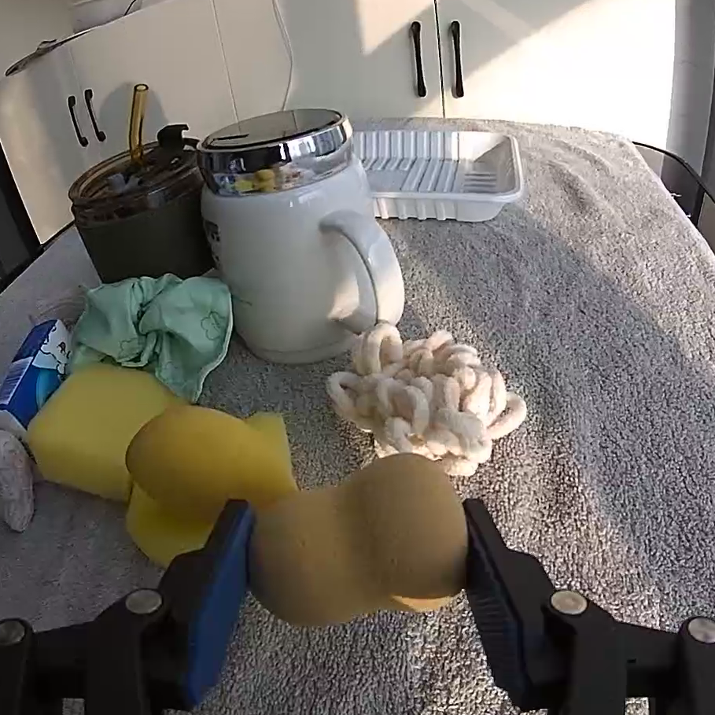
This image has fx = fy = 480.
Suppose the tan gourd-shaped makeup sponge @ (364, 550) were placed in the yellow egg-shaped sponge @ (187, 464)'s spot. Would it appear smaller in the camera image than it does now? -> yes
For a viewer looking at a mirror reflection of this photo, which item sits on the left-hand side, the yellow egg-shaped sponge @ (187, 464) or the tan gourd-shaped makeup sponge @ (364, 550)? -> the tan gourd-shaped makeup sponge
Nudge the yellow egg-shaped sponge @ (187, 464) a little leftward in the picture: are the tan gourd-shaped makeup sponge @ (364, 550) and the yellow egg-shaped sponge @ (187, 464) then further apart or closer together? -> further apart
